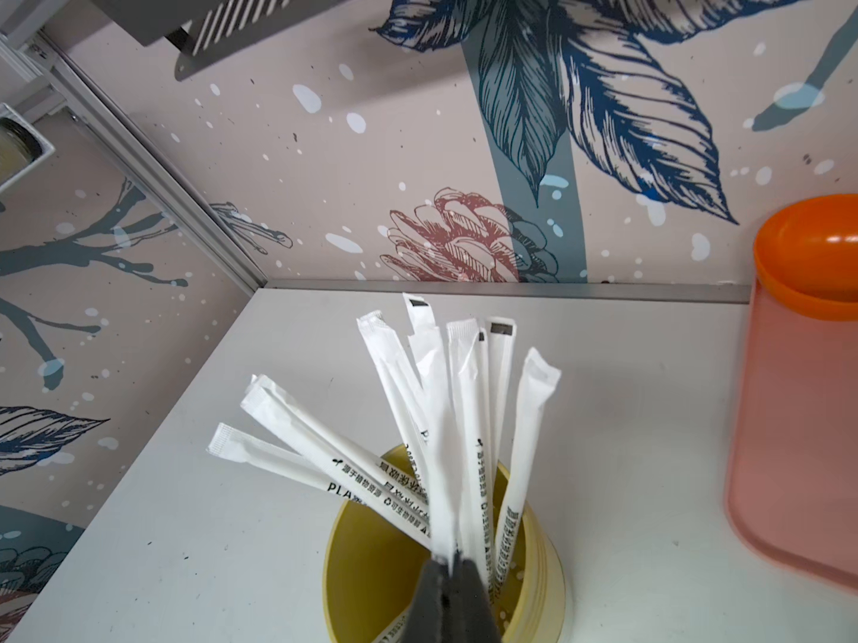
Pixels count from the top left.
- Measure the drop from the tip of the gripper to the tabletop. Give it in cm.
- 25.4 cm
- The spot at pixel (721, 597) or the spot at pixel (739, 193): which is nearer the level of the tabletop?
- the spot at pixel (721, 597)
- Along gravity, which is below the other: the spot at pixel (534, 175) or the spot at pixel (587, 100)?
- the spot at pixel (534, 175)
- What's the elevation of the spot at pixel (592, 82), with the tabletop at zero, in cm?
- 18.1 cm
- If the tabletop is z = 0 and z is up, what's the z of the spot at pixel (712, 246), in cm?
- 1.8 cm
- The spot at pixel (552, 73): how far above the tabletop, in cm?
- 19.5 cm
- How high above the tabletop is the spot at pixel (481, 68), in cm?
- 21.3 cm
